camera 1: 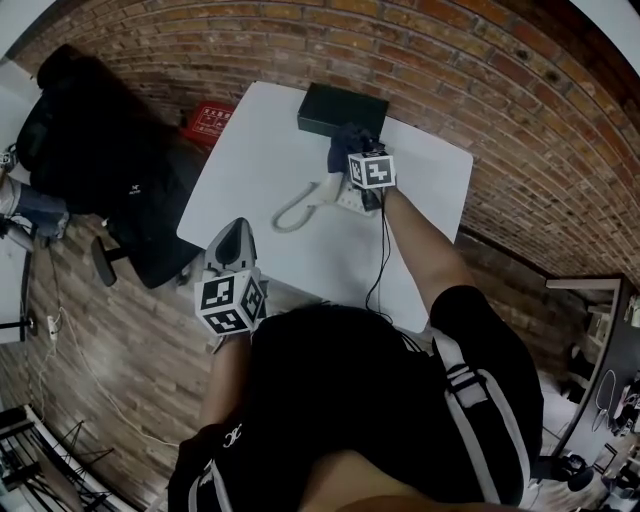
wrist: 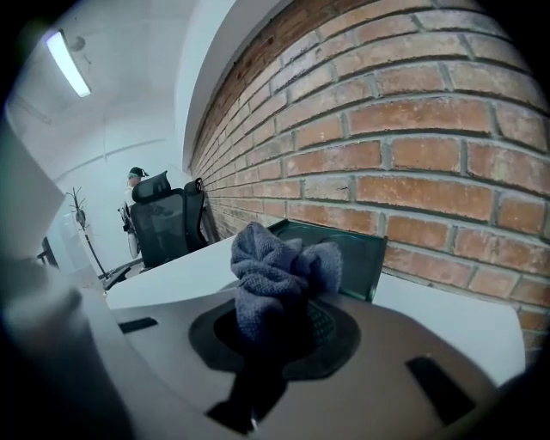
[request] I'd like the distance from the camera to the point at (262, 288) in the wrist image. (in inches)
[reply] 2.8 inches
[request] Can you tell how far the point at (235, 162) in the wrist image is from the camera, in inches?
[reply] 21.2 inches
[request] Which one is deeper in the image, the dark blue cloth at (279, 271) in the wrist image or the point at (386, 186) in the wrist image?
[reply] the point at (386, 186) in the wrist image
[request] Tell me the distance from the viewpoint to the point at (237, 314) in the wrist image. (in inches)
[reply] 2.4 inches
